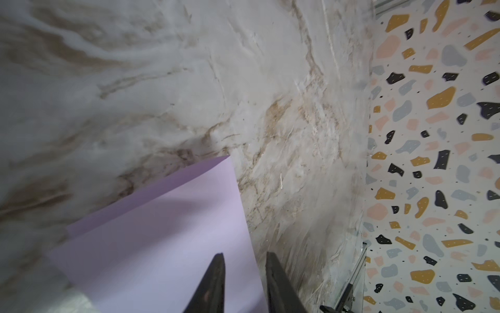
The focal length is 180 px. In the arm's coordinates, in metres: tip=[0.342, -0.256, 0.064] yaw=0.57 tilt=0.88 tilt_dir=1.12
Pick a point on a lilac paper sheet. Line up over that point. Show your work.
Lilac paper sheet: pixel (138, 262)
Spot straight below the gripper: (197, 237)
Gap right in the picture ≈ -0.037 m
Gap up in the picture ≈ -0.001 m
Picture right, in the arm's axes = (cos(yaw), sin(yaw)) = (cos(0.57), sin(0.57)) = (0.842, 0.540)
Picture up, in the arm's axes = (-sin(yaw), cos(yaw)) = (-0.540, 0.842)
Move = gap right × picture right + gap up × picture up = -0.037 × (0.842, 0.540) + (-0.001) × (-0.540, 0.842) = (-0.031, -0.021) m
Goal = tip + move = (0.342, -0.256) + (-0.031, -0.021) = (0.311, -0.277) m
Length of the move = √((-0.031)² + (-0.021)²) = 0.037 m
Lined up before the move (within 0.02 m)? 0.037 ≥ 0.02, so no
